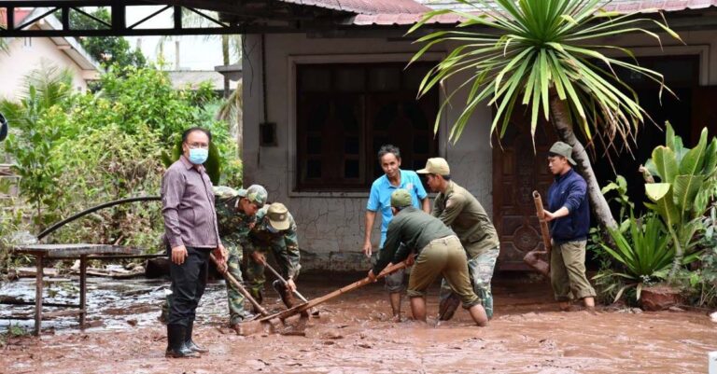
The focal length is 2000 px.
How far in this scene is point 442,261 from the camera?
17151 mm

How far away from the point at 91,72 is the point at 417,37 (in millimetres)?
50057

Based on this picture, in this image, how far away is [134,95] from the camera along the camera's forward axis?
3694 cm

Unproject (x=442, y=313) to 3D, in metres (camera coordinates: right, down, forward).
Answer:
(0.78, 1.18, 18.67)

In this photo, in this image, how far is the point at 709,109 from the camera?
23.4 metres

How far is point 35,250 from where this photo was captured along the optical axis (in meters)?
16.8

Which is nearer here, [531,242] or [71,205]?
[531,242]

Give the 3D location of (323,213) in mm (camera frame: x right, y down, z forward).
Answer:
(-452, 337, 25878)

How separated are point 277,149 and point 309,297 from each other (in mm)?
3878

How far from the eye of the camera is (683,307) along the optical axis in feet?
63.8

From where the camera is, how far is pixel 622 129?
21.2m

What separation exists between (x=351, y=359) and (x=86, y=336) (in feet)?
11.2

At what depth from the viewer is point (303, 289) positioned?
77.8 ft

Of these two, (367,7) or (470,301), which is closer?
(470,301)

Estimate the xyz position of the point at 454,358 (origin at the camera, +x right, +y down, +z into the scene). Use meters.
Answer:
(0.71, 1.28, 14.92)

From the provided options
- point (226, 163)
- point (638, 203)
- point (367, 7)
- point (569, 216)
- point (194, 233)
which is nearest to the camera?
point (194, 233)

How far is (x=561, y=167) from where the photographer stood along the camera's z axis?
19363 mm

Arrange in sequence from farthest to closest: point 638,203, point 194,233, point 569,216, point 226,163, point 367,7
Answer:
1. point 226,163
2. point 638,203
3. point 367,7
4. point 569,216
5. point 194,233

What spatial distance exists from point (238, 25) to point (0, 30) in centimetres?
286

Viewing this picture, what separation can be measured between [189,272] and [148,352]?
1076 mm

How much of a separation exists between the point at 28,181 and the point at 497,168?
819cm

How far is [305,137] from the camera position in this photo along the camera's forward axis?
26.2m

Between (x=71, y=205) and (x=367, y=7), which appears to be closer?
(x=367, y=7)
